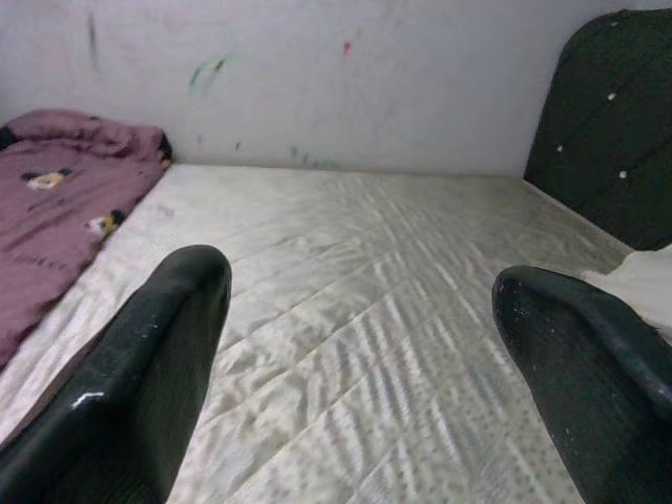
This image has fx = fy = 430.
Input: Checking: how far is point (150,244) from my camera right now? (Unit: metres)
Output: Approx. 0.883 meters.
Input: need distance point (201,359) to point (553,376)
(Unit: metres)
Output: Approx. 0.069 meters.
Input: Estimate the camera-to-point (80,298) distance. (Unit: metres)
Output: Approx. 0.705 meters.
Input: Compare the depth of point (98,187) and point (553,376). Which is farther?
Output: Point (98,187).
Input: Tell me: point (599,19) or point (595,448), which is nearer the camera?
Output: Point (595,448).
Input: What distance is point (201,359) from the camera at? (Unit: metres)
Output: Approx. 0.085 meters.
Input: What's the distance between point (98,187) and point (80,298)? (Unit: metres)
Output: Approx. 0.429 meters.
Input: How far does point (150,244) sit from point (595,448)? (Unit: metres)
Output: Approx. 0.924 meters.
